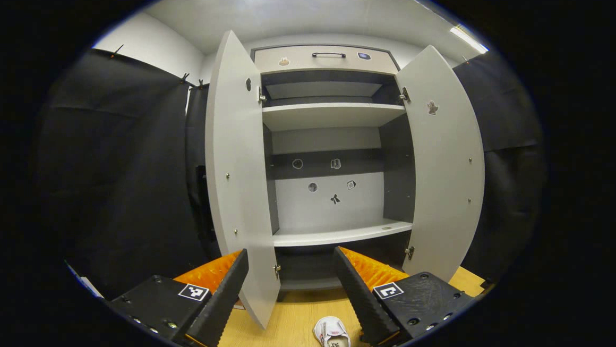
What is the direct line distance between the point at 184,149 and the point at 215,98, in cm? About 92.8 cm.
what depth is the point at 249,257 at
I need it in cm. About 26.7 cm.
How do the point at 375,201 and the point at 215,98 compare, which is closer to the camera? The point at 215,98.
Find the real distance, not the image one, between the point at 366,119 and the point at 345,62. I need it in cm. About 26.5 cm.
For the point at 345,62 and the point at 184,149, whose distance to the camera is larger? The point at 184,149.
